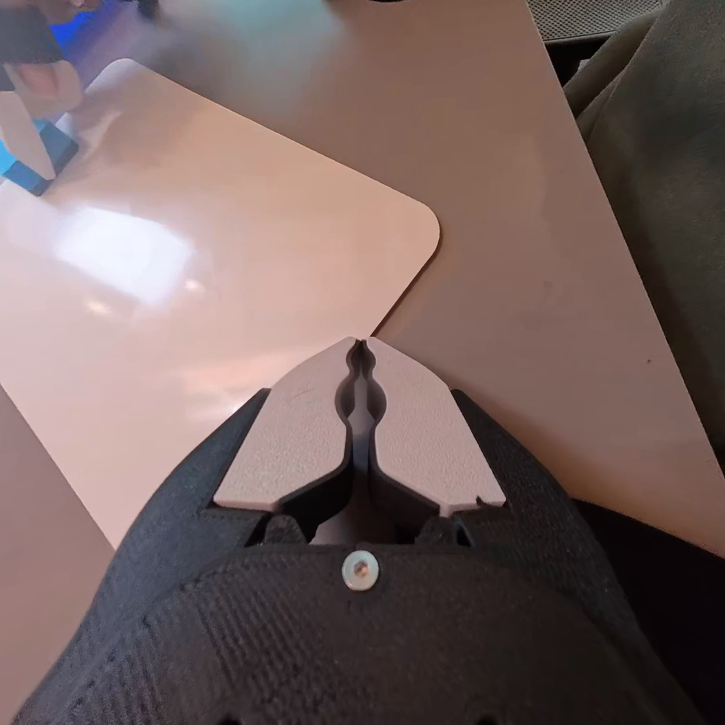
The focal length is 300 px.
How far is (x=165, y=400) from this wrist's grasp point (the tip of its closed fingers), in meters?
0.112

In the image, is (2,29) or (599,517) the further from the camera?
(2,29)

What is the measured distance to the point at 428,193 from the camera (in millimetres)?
161

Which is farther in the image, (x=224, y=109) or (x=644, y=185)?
(x=224, y=109)

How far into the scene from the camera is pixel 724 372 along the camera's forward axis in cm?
11.0

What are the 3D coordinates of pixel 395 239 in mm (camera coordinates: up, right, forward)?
(64, 17, 158)

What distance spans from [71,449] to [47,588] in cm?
6.8

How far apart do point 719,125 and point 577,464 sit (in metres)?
0.135

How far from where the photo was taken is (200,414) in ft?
0.519

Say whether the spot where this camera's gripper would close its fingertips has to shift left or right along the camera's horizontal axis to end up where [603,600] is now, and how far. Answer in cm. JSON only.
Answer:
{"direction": "right", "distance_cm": 4.0}

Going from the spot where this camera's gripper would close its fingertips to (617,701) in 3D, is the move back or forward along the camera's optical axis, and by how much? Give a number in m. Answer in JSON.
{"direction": "back", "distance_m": 0.106}

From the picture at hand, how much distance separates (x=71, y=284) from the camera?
0.658ft

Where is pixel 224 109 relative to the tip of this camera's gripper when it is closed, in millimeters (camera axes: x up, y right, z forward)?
(164, -94, 63)

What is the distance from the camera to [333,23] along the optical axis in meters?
0.205

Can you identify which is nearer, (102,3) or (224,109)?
(224,109)

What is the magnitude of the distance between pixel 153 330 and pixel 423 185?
0.173m

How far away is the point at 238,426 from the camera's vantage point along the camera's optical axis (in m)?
0.082

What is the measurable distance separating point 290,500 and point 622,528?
0.370ft

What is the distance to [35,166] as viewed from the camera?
0.209 m

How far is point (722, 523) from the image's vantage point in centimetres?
10.6

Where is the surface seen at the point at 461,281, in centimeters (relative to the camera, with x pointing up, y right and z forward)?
(3.9, 4.8, 14.6)

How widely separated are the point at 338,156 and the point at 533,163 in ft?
0.345

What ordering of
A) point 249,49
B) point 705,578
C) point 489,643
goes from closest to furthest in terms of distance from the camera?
point 489,643 → point 705,578 → point 249,49

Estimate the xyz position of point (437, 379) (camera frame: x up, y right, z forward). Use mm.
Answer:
(-6, 25, 101)

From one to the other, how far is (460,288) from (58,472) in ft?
0.778

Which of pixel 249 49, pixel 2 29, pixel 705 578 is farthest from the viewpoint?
pixel 249 49

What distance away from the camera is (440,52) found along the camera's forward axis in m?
0.181
